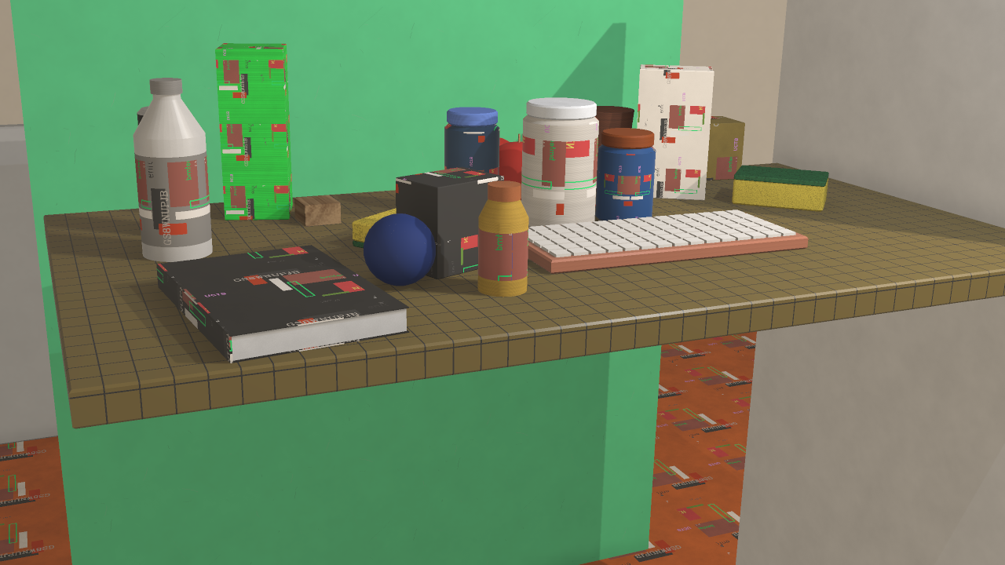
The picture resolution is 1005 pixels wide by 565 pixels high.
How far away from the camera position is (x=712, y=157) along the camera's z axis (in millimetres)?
1500

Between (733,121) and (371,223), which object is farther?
(733,121)

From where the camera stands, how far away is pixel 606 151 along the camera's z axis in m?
1.229

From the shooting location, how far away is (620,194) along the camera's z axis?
4.041ft

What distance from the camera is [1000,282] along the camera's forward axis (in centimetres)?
110.7

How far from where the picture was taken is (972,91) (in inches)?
51.02

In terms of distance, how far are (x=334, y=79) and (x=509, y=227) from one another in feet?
2.584

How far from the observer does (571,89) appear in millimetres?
1829

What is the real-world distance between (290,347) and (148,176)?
0.315 metres

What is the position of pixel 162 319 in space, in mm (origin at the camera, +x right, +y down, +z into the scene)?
(-283, 31, 909)

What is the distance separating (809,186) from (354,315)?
69.6 cm

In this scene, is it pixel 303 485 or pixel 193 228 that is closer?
pixel 193 228

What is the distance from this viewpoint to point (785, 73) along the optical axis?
160.8cm

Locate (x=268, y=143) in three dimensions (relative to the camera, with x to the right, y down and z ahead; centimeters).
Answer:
(-26.2, -15.6, 122.1)

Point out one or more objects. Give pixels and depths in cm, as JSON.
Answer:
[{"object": "bottle", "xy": [502, 242], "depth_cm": 97.1}, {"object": "block", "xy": [317, 210], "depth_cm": 122.1}]

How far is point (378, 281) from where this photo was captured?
1.025 m

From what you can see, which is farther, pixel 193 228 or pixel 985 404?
pixel 985 404

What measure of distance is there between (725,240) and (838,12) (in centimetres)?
53.5
